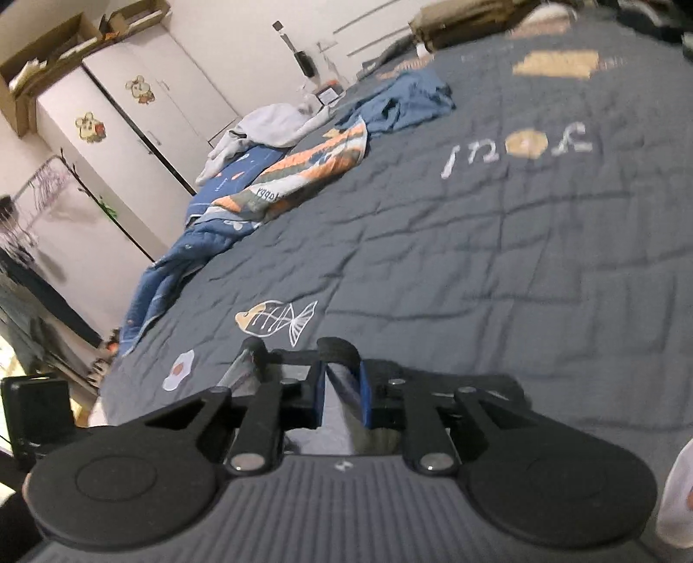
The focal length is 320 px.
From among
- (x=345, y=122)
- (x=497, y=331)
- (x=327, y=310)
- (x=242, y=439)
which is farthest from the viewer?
(x=345, y=122)

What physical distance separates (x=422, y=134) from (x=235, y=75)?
2142 mm

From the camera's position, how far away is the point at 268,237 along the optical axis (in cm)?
53.4

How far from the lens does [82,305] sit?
1.734 m

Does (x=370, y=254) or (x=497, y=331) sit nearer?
(x=497, y=331)

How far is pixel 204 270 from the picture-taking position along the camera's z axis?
2.079ft

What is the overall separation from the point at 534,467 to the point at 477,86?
709mm

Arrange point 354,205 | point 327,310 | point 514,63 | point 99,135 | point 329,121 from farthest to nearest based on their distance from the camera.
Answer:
point 99,135, point 329,121, point 514,63, point 354,205, point 327,310

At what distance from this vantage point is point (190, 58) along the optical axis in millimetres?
1817

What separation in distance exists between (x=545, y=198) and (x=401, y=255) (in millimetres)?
159

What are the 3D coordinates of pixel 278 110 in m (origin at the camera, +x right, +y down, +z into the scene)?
(-0.253, -0.716, 1.118)

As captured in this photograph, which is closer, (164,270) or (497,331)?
(497,331)

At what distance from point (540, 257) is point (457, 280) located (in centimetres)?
7.4

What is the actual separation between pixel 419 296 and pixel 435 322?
0.033m

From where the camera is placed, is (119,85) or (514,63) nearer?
(514,63)

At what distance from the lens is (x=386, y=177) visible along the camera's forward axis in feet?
1.482

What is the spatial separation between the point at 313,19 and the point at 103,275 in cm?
217.8

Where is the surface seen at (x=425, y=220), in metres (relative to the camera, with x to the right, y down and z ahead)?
(0.089, -0.076, 0.334)

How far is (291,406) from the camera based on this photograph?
89mm

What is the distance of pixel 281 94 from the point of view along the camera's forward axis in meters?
1.927

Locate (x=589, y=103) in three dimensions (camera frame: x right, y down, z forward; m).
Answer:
(0.352, -0.268, 0.297)

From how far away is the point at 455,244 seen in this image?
0.932 feet

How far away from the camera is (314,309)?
13.39 inches
